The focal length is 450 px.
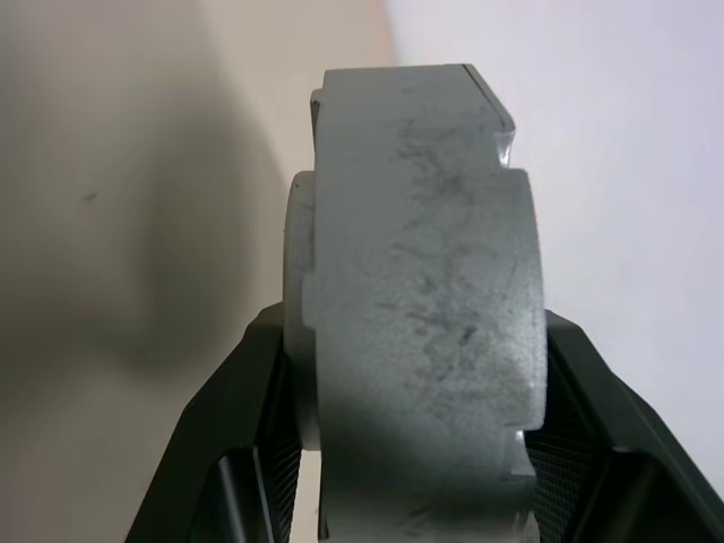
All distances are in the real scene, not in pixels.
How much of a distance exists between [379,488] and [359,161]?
4.7 centimetres

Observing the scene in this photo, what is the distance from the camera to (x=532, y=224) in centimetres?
6.4

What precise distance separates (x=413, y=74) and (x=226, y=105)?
0.082 meters

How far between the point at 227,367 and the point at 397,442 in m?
0.029

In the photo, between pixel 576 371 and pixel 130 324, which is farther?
pixel 130 324

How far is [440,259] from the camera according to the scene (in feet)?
0.203

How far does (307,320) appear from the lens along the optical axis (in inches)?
2.41

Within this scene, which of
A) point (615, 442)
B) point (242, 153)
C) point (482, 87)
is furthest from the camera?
point (242, 153)

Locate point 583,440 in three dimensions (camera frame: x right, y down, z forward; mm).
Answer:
(30, 23, 60)

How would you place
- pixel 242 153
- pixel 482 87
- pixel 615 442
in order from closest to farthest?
pixel 615 442
pixel 482 87
pixel 242 153

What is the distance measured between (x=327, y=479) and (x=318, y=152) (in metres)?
0.048

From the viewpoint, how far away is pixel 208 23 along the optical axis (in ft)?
0.468

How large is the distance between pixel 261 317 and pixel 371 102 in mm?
43

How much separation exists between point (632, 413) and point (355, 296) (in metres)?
0.041

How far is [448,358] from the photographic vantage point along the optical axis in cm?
5.9

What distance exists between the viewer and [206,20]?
5.58 inches

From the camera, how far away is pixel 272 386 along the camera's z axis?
2.60 inches

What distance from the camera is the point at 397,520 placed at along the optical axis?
63 millimetres

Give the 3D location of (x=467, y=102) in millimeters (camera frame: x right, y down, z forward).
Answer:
(18, -29, 76)

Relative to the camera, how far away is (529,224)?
0.211 ft

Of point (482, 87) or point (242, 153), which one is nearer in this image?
point (482, 87)

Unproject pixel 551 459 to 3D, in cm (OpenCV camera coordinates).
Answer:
(2.9, 2.8, 6.8)

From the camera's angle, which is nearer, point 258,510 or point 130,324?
point 258,510
